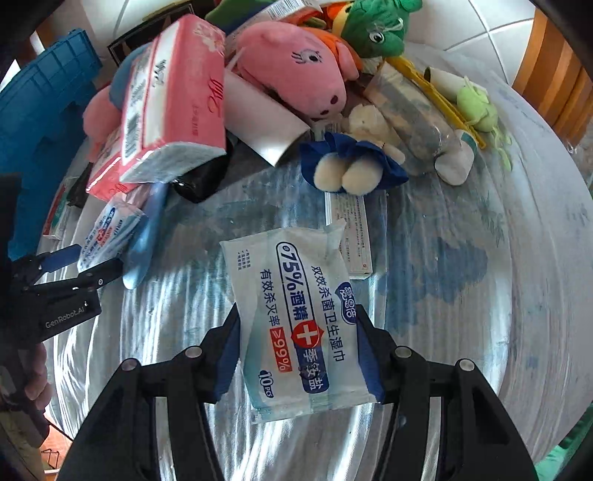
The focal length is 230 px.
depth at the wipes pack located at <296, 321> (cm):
10
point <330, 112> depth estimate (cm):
16
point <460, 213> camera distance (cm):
16
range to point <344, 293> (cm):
11
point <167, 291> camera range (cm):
16
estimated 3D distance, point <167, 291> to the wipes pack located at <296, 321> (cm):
12
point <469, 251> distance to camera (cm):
15
